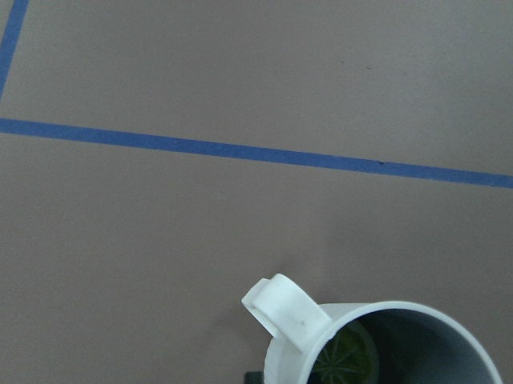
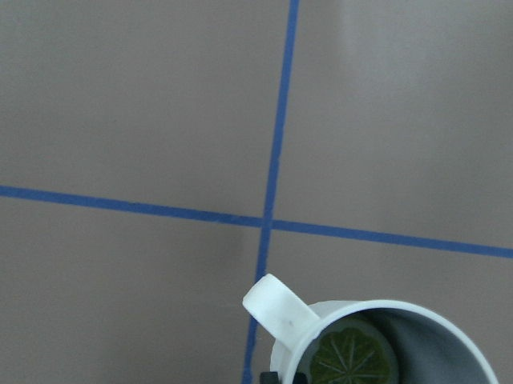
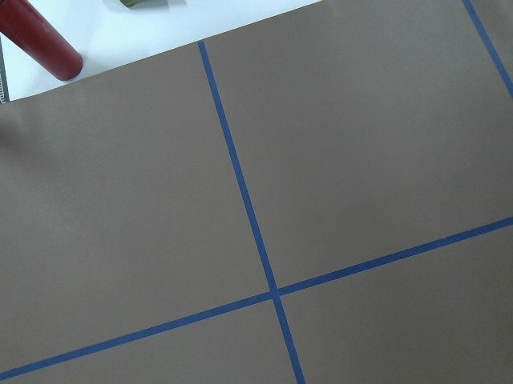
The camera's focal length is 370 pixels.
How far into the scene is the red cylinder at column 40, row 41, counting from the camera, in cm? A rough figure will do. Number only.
61
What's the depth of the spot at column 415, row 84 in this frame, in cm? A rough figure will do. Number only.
54
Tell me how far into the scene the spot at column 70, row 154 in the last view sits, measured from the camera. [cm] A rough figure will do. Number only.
56
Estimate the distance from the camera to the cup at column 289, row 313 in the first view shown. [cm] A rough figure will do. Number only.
15
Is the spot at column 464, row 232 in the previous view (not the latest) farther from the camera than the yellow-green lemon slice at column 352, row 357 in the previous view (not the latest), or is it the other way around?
spot at column 464, row 232 in the previous view (not the latest)
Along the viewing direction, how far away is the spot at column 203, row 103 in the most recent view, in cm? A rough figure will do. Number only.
56
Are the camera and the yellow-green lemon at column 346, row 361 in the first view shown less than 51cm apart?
yes
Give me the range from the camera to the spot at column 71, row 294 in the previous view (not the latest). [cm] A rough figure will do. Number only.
34
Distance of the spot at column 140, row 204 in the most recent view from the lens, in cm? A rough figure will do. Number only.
54
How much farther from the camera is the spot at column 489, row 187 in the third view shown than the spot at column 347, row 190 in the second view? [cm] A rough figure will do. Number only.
11
